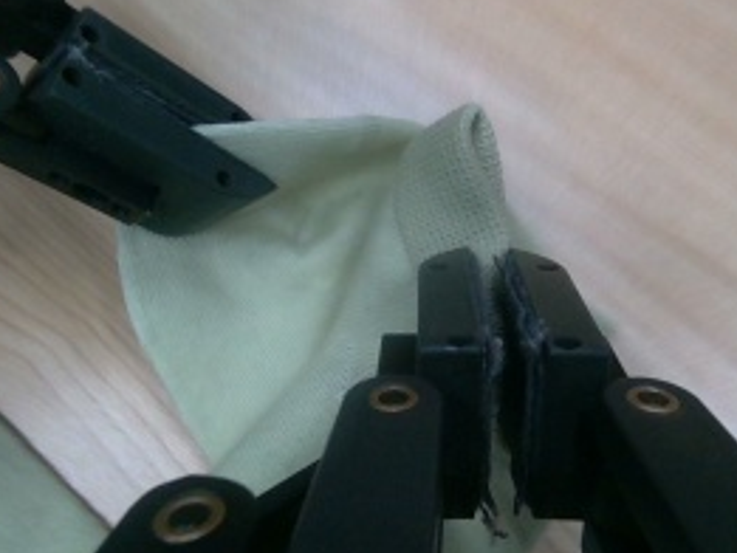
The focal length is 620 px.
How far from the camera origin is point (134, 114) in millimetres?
102

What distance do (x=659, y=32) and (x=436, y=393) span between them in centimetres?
13.4

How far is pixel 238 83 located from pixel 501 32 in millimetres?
68

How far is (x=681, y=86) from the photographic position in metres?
0.148

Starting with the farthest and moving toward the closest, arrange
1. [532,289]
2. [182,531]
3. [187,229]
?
1. [187,229]
2. [532,289]
3. [182,531]

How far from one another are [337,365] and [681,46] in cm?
12.4

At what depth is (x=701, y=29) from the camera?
0.506ft

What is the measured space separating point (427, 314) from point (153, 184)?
47 mm

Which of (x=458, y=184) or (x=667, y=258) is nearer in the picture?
(x=458, y=184)

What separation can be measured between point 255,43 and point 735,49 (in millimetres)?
124

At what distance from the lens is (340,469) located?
59 millimetres

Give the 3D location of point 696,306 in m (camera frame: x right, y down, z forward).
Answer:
(0.071, 0.007, 0.128)

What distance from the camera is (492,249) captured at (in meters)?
0.099

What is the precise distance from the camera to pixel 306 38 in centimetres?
15.8

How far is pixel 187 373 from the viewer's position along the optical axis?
0.109 m

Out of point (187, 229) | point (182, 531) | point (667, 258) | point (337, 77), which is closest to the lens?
point (182, 531)

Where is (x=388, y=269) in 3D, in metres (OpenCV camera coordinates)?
(0.004, -0.001, 0.105)

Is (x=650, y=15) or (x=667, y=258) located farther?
(x=650, y=15)

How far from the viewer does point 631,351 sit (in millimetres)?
125

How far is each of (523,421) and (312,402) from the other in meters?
0.038

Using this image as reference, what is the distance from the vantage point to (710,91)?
0.147 meters

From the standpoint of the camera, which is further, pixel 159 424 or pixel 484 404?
pixel 159 424

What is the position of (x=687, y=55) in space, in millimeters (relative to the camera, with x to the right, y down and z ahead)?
(83, -58, 151)
